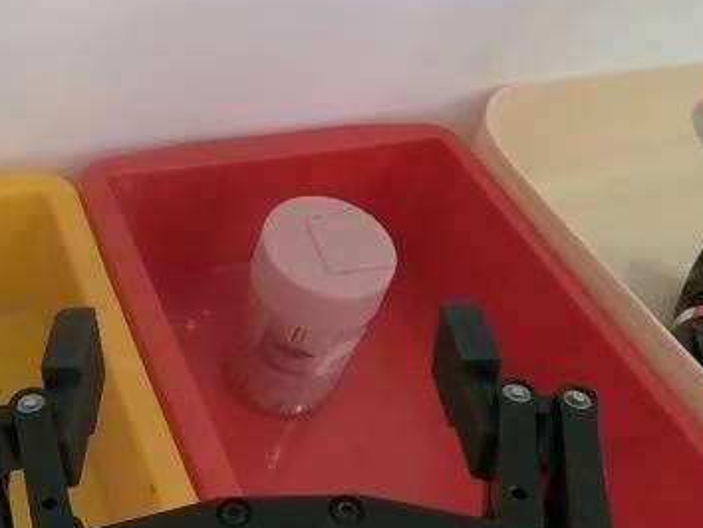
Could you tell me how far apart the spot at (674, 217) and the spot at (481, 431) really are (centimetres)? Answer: 45.4 centimetres
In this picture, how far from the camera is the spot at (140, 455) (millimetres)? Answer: 236 millimetres
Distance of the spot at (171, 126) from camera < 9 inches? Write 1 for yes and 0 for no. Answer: 0
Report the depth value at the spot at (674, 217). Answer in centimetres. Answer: 56.1 centimetres
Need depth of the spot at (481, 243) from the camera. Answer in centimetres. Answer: 38.1 centimetres
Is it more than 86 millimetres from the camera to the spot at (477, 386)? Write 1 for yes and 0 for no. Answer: 1
